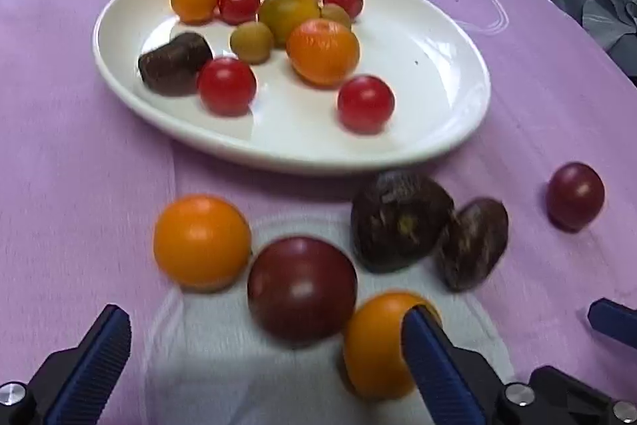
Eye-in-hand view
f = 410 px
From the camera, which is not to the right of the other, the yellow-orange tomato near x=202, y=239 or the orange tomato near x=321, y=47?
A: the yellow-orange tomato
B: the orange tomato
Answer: A
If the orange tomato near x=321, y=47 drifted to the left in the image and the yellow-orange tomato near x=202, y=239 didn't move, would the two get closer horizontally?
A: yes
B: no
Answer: A
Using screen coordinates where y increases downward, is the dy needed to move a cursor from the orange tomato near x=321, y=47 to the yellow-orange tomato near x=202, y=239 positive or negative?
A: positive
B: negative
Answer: A
